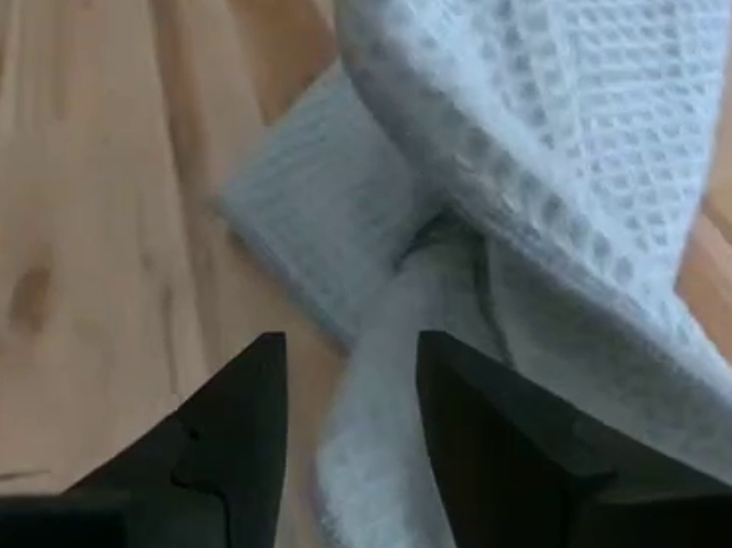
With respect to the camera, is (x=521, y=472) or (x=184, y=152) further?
(x=184, y=152)

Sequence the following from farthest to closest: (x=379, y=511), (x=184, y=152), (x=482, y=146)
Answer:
(x=184, y=152), (x=379, y=511), (x=482, y=146)

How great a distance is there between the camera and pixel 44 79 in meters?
0.32

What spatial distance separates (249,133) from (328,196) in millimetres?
74

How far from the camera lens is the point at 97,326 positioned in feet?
0.75

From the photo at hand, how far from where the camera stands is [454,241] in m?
0.20

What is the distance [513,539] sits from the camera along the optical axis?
74 mm

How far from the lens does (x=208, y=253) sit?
0.24 m

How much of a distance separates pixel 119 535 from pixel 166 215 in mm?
233

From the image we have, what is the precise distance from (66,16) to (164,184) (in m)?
0.17

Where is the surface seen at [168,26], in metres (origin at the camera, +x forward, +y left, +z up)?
(0.333, 0.106, 0.134)

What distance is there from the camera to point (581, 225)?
0.14 meters

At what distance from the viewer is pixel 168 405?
20.7 cm

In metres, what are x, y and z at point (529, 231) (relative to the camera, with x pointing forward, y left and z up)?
(0.134, -0.033, 0.009)

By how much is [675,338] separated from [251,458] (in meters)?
0.12

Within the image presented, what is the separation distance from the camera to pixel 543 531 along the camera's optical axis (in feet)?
0.22

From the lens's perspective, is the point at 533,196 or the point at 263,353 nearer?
the point at 263,353

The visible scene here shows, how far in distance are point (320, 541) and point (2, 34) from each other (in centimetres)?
34.2

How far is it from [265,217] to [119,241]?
2.58 inches

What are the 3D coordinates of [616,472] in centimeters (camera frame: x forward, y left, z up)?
(6.5, -2.4, -1.9)

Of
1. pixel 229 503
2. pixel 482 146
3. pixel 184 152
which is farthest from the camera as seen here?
pixel 184 152

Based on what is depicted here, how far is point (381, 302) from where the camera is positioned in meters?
0.20

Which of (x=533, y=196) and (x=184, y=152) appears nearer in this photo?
(x=533, y=196)
